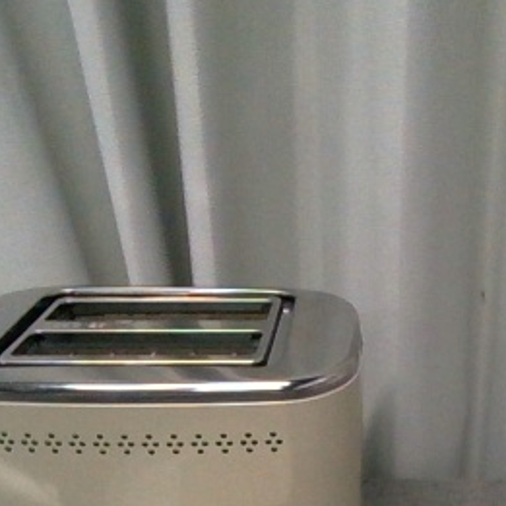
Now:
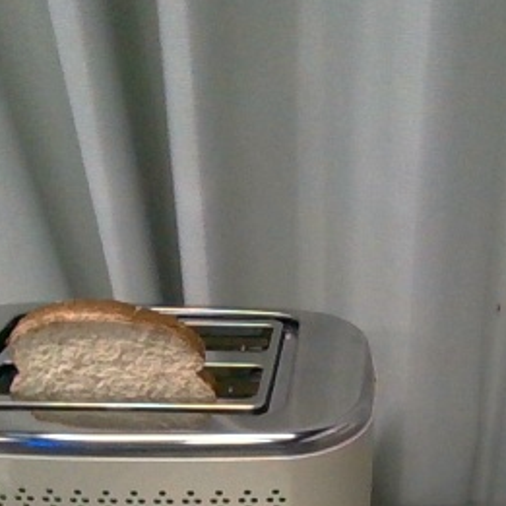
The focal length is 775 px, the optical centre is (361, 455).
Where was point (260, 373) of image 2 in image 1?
[260, 336]
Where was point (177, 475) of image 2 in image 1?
[187, 420]
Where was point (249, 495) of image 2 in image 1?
[249, 437]
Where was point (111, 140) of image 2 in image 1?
[128, 142]
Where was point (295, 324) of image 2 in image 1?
[292, 299]
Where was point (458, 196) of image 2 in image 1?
[440, 188]
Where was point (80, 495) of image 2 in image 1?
[102, 439]
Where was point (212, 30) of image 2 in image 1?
[216, 43]
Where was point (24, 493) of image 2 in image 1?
[53, 438]
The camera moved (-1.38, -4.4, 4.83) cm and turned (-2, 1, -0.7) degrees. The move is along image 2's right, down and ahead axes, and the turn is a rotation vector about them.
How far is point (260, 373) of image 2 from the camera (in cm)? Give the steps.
In image 1: (260, 336)
Lens distortion: small
Corrected for the turn = (260, 336) rotated by (2, -1, 0.7) degrees = (247, 307)
Parallax in y = 307 − 373 = -66 px
Pixels from centre = 307 − 455 = -148 px
Depth = (focal length × move down − pixels from centre × move ahead) / parallax = (775 × (-4.4) − (-148) × 4.83) / (-66) = (-3410 − (-714.84)) / (-66) = -2695.16 / (-66) = 40.8 cm
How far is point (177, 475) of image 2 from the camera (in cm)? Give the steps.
In image 1: (187, 420)
Lens distortion: small
Corrected for the turn = (187, 420) rotated by (2, -1, 0.7) degrees = (173, 390)
Parallax in y = 390 − 475 = -85 px
Pixels from centre = 390 − 455 = -65 px
Depth = (focal length × move down − pixels from centre × move ahead) / parallax = (775 × (-4.4) − (-65) × 4.83) / (-85) = (-3410 − (-313.95)) / (-85) = -3096.05 / (-85) = 36.4 cm
